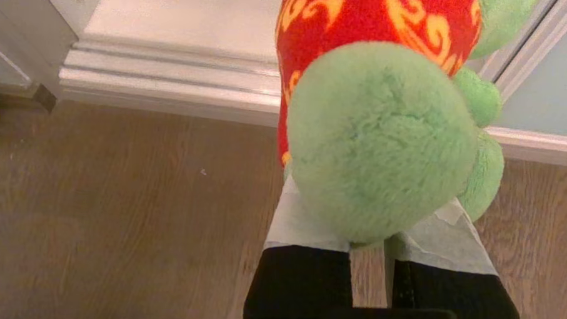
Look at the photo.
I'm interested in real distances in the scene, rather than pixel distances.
- dist the spot at 198,71 to the spot at 43,283: 441 mm
- distance camera to the spot at 198,71: 770 mm
- proximity winner the spot at 43,283 vs the spot at 156,112: the spot at 43,283
- depth to the spot at 240,162: 782 mm
- the spot at 3,243 observed depth: 747 mm
- true distance the spot at 240,162 to the spot at 3,243: 423 mm
- the spot at 162,187 camera distance: 771 mm
